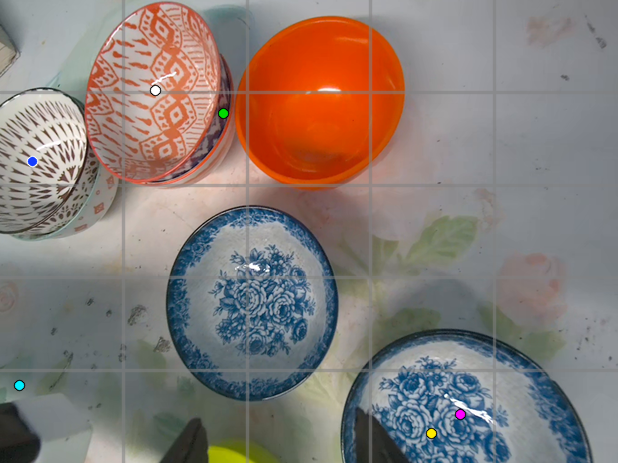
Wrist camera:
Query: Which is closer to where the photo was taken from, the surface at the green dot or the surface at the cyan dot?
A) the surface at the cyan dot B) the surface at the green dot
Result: B
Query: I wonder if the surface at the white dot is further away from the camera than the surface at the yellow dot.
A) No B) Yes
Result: B
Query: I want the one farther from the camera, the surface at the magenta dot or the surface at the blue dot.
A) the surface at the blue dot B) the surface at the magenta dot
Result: A
